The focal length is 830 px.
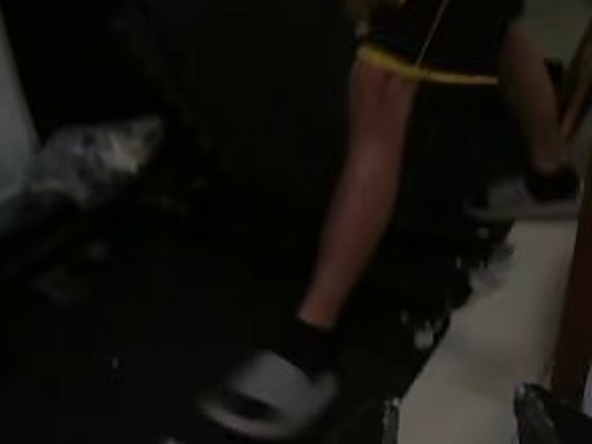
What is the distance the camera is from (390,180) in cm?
112.2

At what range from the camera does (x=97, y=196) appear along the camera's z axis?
1430 mm

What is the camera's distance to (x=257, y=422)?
1.050 m

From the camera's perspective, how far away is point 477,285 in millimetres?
1404

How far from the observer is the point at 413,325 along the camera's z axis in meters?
1.259

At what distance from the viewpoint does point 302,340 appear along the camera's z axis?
43.66 inches

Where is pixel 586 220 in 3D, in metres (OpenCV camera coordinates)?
(0.269, -0.002, 0.748)

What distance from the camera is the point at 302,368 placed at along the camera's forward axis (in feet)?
3.582

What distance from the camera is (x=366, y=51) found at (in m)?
1.091

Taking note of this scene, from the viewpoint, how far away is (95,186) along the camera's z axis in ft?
4.695
